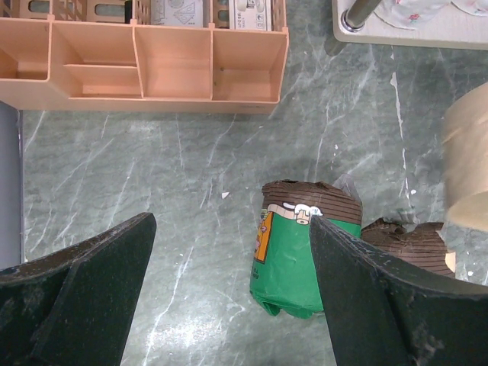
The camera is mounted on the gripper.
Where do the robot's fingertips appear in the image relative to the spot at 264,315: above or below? The robot's fingertips appear above the spot at 264,315 in the image.
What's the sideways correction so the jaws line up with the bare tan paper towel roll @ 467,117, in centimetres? 20 cm right, more or less.
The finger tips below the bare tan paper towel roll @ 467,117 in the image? Yes.
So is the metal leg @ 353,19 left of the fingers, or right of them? right
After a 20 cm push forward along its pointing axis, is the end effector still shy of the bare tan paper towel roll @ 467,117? No.
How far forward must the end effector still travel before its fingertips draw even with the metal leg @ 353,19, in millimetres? 292 mm more.
